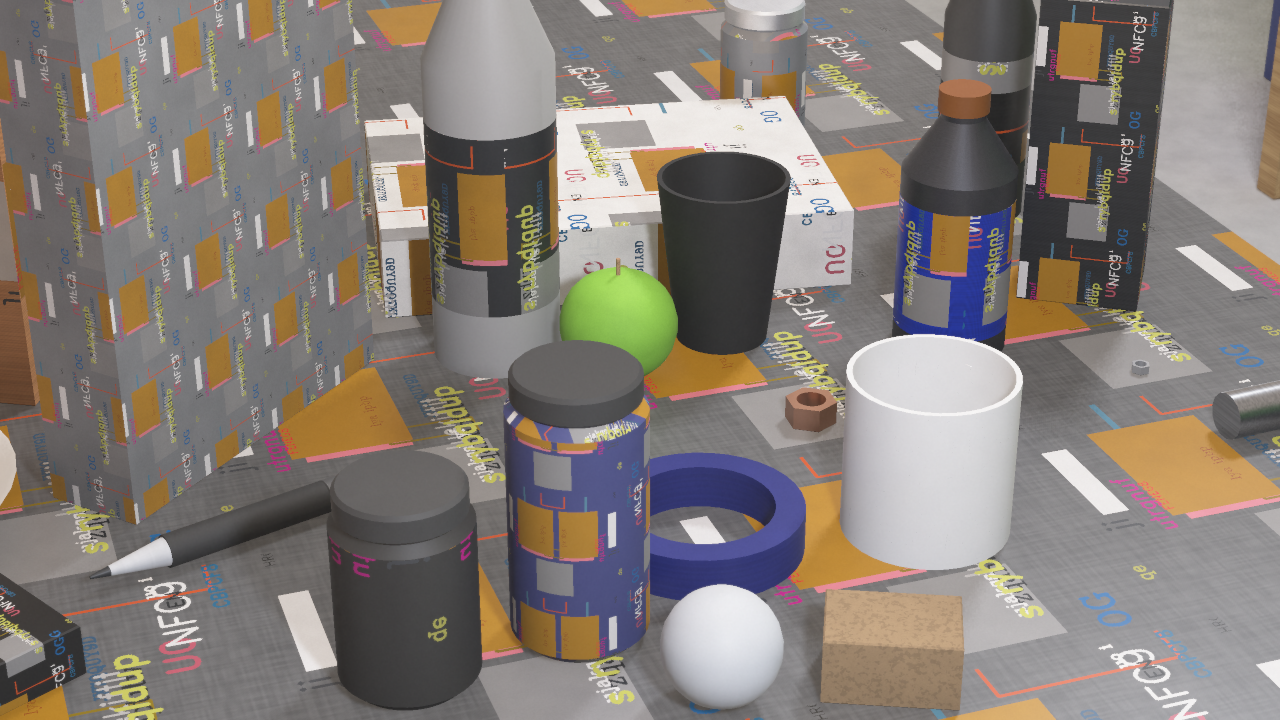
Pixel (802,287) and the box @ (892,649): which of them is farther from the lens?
pixel (802,287)
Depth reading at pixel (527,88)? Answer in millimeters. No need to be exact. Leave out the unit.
1261
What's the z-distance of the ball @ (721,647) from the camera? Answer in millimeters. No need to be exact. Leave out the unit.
1013
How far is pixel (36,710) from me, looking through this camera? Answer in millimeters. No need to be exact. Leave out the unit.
1047
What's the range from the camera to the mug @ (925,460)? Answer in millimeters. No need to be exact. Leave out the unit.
1122
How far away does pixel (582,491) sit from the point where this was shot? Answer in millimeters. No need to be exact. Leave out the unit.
1029
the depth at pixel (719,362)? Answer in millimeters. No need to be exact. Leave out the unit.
1353
